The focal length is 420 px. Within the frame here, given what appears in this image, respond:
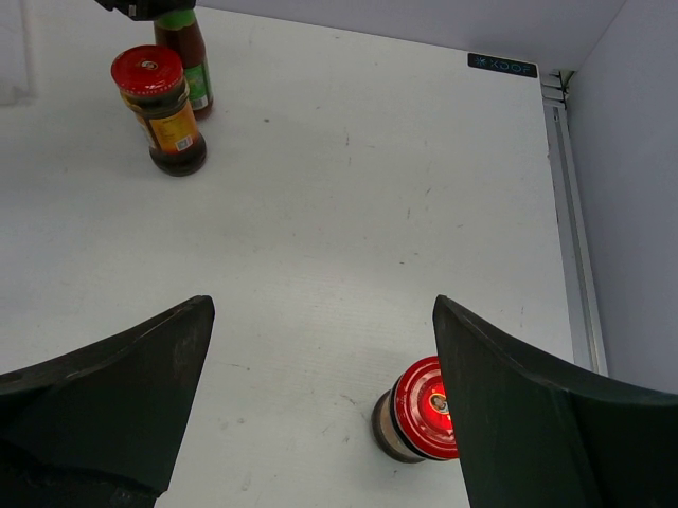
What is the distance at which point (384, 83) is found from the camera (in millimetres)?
605

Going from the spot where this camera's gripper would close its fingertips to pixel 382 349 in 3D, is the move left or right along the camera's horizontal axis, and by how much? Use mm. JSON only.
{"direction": "right", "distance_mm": 51}

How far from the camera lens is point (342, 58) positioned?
2.042 feet

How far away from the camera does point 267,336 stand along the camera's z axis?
0.423 meters

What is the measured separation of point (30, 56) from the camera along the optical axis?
573mm

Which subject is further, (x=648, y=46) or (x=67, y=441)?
(x=648, y=46)

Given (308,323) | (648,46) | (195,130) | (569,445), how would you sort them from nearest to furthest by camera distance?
(569,445) → (308,323) → (195,130) → (648,46)

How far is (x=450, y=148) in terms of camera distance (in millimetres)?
557

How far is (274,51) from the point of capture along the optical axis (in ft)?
2.030

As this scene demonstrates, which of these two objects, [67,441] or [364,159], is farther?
[364,159]

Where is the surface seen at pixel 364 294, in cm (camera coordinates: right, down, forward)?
(2.8, 3.7, 45.1)

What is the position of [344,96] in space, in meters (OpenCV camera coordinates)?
(0.008, -0.232, 0.586)

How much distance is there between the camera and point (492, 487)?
0.095m

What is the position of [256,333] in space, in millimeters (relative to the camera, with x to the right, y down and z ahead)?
(-84, 75, 423)

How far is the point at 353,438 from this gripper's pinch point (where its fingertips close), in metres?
0.280

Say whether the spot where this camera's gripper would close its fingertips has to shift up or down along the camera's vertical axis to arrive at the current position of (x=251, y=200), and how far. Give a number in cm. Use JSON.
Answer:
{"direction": "up", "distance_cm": 8.8}

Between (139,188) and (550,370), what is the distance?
0.508 metres

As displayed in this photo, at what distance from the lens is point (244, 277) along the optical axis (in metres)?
0.450

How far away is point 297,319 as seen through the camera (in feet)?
1.424

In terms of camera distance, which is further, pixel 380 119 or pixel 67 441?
pixel 380 119

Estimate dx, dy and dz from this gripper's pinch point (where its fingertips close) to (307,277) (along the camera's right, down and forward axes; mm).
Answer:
(-28, 3, 306)

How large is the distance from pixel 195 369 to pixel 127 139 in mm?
487

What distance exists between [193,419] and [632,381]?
450 millimetres

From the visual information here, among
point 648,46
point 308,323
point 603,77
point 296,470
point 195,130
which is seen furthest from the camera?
point 603,77

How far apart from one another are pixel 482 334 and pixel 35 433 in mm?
94

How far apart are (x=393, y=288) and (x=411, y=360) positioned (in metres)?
0.081

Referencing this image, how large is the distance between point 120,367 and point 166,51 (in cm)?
41.6
